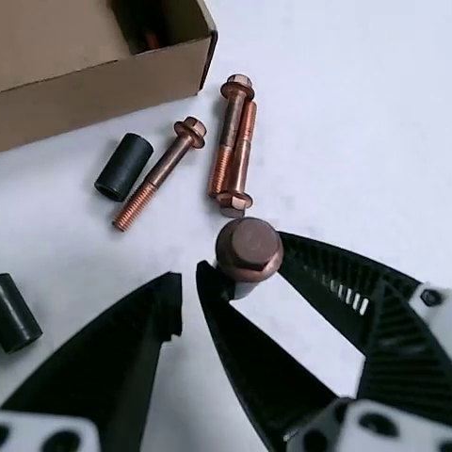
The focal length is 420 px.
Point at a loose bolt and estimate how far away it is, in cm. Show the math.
Pixel: (159, 172)
Opposite edges: (137, 217), (198, 119)
Apparent span = sqrt((198 - 137)^2 + (217 - 119)^2) = 115 px
Real span ≈ 6.3 cm
Distance from the camera = focal length * real span / apparent span = 420 * 6.3 / 115 = 23.0 cm
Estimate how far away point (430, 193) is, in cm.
26.8
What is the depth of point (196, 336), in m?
0.22
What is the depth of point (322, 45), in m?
0.29
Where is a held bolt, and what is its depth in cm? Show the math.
Pixel: (249, 249)
Opposite edges: (232, 220), (263, 280)
Apparent span = sqrt((263 - 232)^2 + (280 - 220)^2) = 68 px
Real span ≈ 2.0 cm
Distance from the camera = focal length * real span / apparent span = 420 * 2.0 / 68 = 12.4 cm
